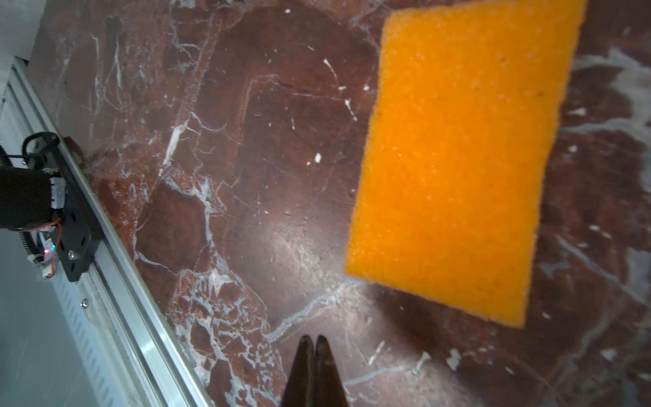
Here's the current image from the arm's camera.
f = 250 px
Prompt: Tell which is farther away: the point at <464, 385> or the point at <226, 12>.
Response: The point at <226, 12>

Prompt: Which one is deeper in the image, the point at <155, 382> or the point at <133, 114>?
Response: The point at <133, 114>

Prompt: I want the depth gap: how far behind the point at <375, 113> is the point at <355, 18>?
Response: 2.4 centimetres

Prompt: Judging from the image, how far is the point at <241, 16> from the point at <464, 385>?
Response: 25.2 centimetres

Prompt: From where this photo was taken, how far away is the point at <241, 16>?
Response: 18.2 centimetres

